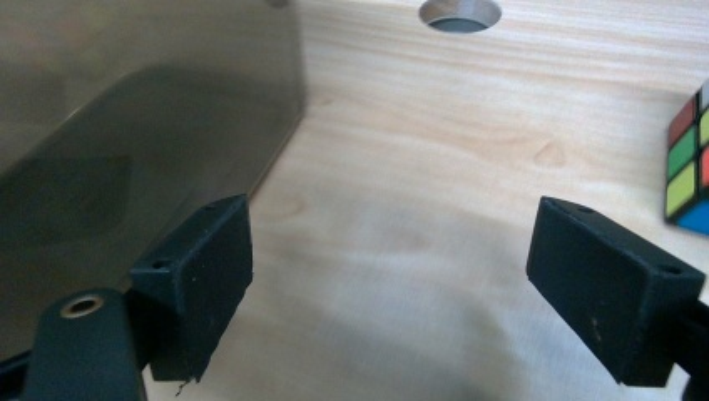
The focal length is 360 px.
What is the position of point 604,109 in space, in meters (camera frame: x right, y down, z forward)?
(0.114, -0.041, 0.164)

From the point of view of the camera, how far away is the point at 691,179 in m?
0.123

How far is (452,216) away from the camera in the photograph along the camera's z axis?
0.139 m

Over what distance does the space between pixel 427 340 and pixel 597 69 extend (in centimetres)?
16.3

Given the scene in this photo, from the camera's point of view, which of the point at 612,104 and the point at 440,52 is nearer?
the point at 612,104

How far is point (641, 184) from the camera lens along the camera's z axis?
0.140m

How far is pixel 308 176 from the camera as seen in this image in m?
0.157

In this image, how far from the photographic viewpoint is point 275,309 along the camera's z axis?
0.123m

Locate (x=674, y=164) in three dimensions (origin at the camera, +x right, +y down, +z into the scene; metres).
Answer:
(0.122, -0.013, 0.137)

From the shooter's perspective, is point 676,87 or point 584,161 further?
point 676,87

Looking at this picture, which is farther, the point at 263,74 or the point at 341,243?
the point at 263,74

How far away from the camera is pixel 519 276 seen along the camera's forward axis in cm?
12.2

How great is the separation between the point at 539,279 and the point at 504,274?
27 millimetres

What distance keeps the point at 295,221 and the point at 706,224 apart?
14.2cm

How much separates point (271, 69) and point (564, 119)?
15.3cm

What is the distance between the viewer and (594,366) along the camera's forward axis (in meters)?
0.105

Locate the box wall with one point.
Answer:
[126,109]

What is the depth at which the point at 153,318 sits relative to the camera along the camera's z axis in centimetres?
6.4
